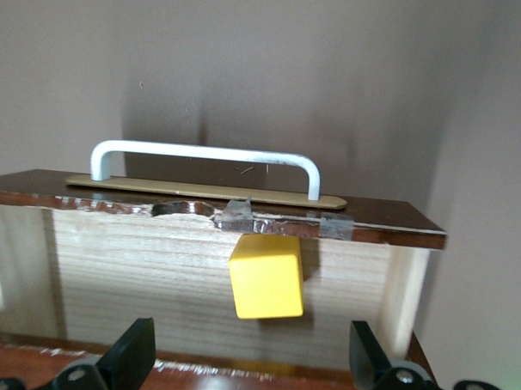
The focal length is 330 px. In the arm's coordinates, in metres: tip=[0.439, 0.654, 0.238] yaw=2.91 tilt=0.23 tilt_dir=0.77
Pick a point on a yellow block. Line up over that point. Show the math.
Yellow block: pixel (264, 261)
Where the gripper would land: (273, 260)
Error right in the image ≈ -0.006 m
Error up in the image ≈ -0.001 m
Image right, in the arm's axes = (cos(yaw), sin(yaw)) = (cos(2.91), sin(2.91)) = (-0.973, 0.230)
Image up, in the arm's axes = (-sin(yaw), cos(yaw)) = (-0.230, -0.973)
Move = error right × image right + error up × image up = -0.006 × (-0.973, 0.230) + (-0.001) × (-0.230, -0.973) = (0.006, 0.000) m
Target = tip + move = (0.439, 0.654) + (0.006, 0.000) = (0.445, 0.654) m
Length of the move = √(0.006² + 0.000²) = 0.006 m
Lined up already (within 0.02 m)? 0.006 < 0.02, so yes
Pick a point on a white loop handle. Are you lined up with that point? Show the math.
White loop handle: pixel (100, 161)
Where the gripper would land: (273, 260)
Error right in the image ≈ -0.129 m
Error up in the image ≈ 0.066 m
Image right, in the arm's axes = (cos(yaw), sin(yaw)) = (cos(2.91), sin(2.91)) = (-0.973, 0.230)
Image up, in the arm's axes = (-sin(yaw), cos(yaw)) = (-0.230, -0.973)
Move = error right × image right + error up × image up = -0.129 × (-0.973, 0.230) + 0.066 × (-0.230, -0.973) = (0.110, -0.094) m
Target = tip + move = (0.439, 0.654) + (0.110, -0.094) = (0.549, 0.560) m
Length of the move = √(0.110² + (-0.094)²) = 0.145 m
Lined up (within 0.02 m)? 0.145 ≥ 0.02, so no
